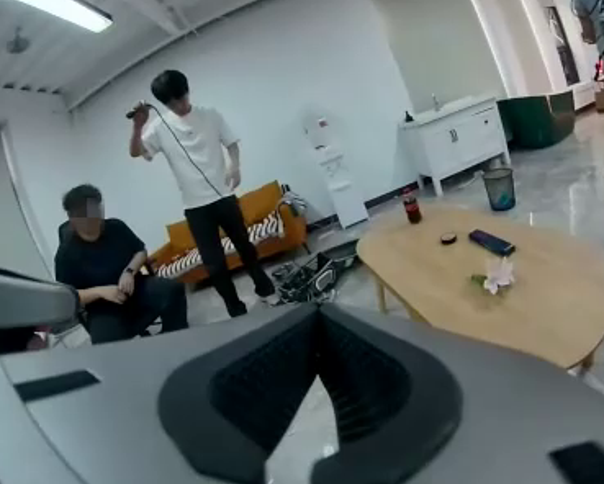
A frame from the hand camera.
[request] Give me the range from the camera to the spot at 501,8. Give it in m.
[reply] 1.80
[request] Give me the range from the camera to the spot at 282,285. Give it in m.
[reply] 1.87
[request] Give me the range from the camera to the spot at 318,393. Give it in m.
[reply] 1.06
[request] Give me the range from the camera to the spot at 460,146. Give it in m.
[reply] 2.04
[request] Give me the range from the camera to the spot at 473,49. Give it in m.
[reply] 2.10
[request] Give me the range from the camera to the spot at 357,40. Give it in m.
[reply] 2.09
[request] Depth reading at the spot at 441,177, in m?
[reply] 2.17
